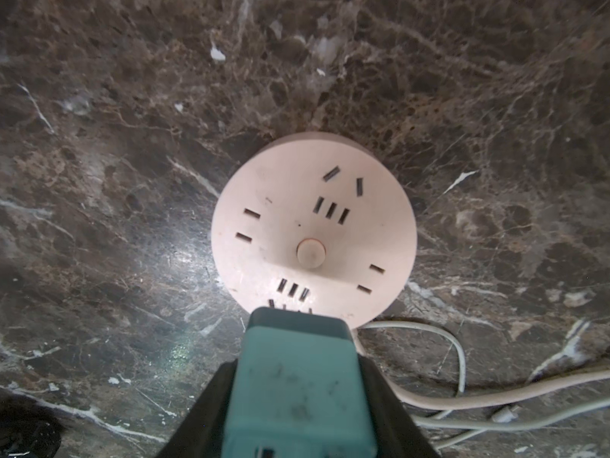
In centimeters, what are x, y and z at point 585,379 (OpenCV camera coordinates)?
(19.1, 9.6, 18.1)

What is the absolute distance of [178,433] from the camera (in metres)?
0.061

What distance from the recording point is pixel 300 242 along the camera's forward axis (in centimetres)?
12.4

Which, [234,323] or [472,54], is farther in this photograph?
[234,323]

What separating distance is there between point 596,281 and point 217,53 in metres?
0.245

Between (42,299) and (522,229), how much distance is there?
1.063 ft

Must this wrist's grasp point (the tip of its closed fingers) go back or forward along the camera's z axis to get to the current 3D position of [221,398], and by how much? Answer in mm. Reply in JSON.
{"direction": "back", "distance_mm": 24}

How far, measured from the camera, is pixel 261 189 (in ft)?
0.377

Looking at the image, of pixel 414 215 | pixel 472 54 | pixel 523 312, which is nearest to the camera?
pixel 472 54

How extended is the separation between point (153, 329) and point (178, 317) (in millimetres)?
25

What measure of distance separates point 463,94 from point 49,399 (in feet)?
1.276

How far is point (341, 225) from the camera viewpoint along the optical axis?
0.120 meters

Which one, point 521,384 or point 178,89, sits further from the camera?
point 521,384

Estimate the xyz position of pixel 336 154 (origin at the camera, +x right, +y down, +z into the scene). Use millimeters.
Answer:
(13, -29, 107)

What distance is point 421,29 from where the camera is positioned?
114 mm

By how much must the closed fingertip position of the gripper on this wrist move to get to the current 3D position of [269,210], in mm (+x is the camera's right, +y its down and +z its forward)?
(-14, -58, 23)

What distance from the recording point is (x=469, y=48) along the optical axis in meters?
0.117

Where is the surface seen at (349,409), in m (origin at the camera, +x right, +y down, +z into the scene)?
(0.012, 0.046, 0.070)

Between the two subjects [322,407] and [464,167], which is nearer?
[322,407]

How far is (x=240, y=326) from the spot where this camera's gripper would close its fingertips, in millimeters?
102

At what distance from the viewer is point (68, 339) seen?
0.199 metres

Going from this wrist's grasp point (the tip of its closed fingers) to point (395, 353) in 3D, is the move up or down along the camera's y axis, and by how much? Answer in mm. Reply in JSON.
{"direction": "down", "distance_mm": 34}

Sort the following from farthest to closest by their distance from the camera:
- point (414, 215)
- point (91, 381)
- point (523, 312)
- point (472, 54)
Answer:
point (91, 381) > point (523, 312) > point (414, 215) > point (472, 54)

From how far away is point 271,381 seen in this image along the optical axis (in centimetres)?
7.3

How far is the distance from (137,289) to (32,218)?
0.075 metres

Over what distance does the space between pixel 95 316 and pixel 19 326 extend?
0.229 ft

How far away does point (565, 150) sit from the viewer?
0.132m
